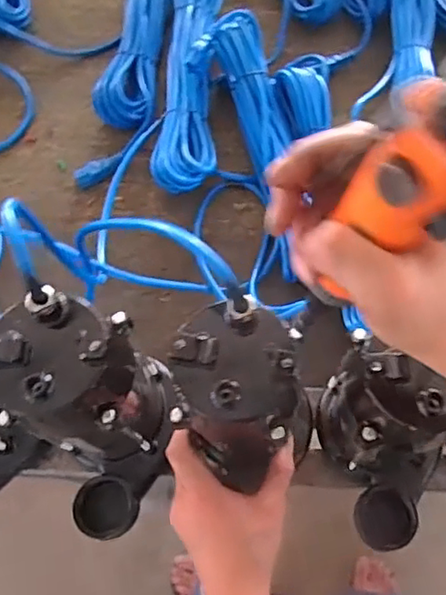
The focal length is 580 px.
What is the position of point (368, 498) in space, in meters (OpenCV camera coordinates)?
(0.138, 0.188, 0.542)

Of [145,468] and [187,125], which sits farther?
[187,125]

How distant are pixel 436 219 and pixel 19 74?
72.0 centimetres

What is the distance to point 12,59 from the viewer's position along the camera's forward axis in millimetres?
811

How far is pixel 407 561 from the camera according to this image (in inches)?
47.72

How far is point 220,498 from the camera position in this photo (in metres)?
0.462

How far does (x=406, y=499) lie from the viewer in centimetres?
54.0

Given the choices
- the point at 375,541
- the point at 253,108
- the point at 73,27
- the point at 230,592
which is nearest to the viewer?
the point at 230,592

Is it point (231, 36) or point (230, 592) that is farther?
point (231, 36)

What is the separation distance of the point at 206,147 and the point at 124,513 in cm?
40.7

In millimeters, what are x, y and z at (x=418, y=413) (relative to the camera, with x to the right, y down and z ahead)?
(128, 75, 371)

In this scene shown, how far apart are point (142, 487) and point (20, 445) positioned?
12.8cm

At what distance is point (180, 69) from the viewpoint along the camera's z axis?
71.6 centimetres

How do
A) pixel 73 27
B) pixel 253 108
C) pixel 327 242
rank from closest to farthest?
pixel 327 242 → pixel 253 108 → pixel 73 27

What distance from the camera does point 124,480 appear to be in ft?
1.840

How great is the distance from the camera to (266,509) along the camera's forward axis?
0.467 meters

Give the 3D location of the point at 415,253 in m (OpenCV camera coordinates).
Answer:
(0.081, -0.019, 0.235)

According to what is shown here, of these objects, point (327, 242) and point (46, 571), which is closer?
point (327, 242)

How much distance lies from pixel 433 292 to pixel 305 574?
3.933 feet

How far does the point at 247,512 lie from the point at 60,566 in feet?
3.251

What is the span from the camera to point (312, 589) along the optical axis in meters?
1.266

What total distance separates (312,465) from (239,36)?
50.9 centimetres

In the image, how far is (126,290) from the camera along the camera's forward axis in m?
0.634
